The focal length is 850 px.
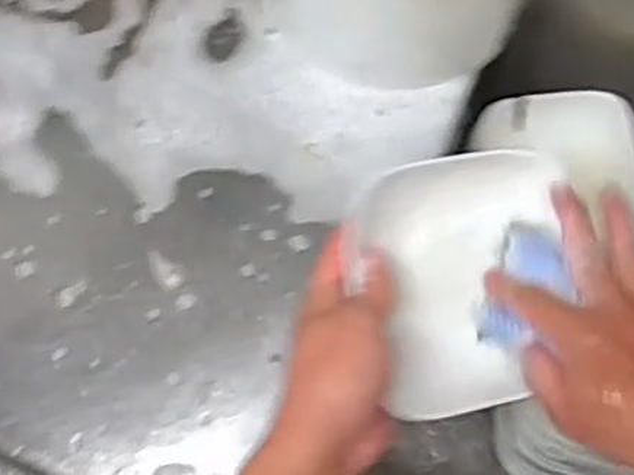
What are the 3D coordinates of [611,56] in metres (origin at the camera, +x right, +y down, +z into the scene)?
(0.295, -0.182, 0.844)

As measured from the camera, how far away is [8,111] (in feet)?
2.070

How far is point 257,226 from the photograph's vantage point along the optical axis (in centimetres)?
59.7

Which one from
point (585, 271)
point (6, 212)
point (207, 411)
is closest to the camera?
point (585, 271)

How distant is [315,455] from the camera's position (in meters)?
0.430

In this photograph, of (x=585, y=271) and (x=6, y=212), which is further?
(x=6, y=212)

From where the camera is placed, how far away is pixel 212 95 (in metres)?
0.633

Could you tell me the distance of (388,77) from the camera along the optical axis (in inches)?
24.46

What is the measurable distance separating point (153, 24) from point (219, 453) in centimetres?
32.6

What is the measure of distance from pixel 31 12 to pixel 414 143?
1.020 feet

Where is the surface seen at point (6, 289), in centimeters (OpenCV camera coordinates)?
(-20.8, 3.5, 58.0)

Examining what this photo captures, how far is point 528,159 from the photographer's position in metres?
0.530

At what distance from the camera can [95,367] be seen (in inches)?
22.17

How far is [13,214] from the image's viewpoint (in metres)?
0.606

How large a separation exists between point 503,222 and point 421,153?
10.9 cm

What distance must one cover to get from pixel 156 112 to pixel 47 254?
0.128 metres

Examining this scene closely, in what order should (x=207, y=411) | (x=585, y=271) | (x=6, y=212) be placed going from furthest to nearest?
(x=6, y=212) → (x=207, y=411) → (x=585, y=271)

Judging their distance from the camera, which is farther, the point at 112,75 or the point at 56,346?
the point at 112,75

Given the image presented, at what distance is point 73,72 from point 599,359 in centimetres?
42.3

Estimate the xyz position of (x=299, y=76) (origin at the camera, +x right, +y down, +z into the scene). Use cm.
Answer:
(-1.3, -12.0, 63.4)

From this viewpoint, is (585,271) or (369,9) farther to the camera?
(369,9)

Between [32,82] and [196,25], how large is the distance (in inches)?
5.02

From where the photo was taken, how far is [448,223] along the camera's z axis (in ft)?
1.756
